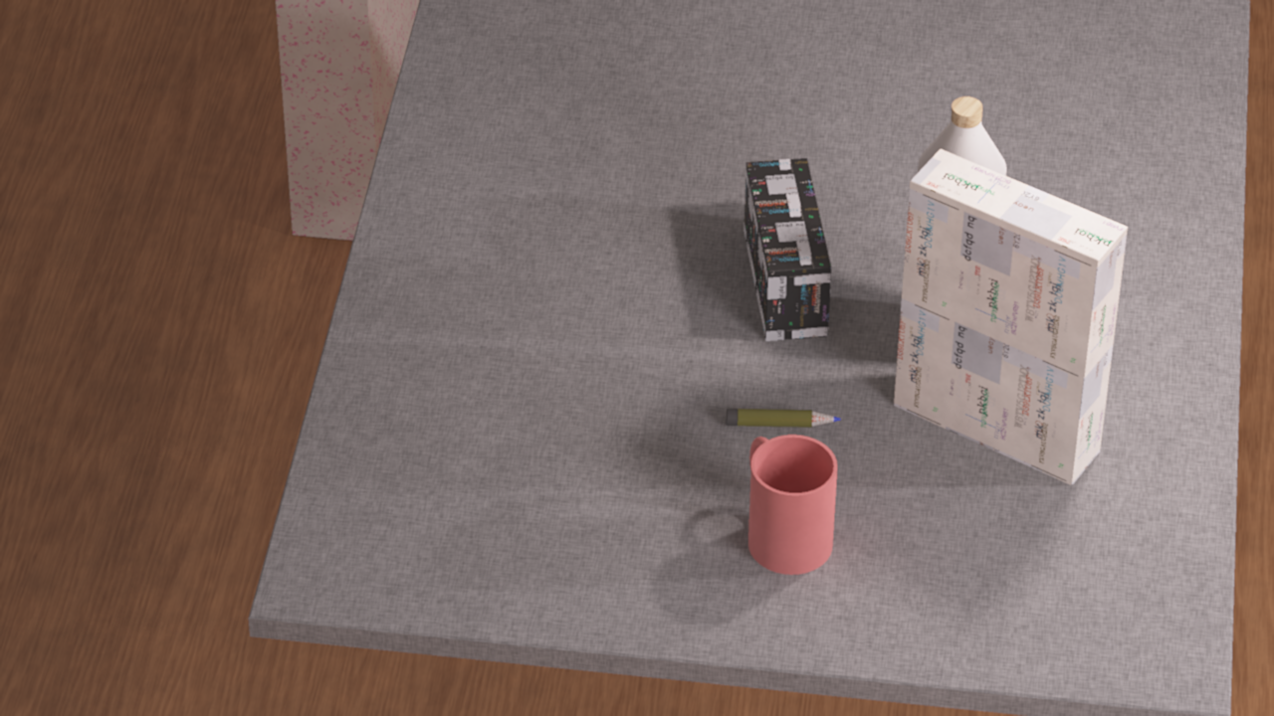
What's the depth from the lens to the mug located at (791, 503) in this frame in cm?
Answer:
374 cm, roughly.
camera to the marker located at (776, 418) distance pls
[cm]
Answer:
That's 395 cm.
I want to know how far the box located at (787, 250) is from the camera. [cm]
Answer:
That's 401 cm.
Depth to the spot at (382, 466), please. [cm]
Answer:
I'd estimate 392 cm.
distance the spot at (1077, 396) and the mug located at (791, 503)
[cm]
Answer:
Close to 31 cm.
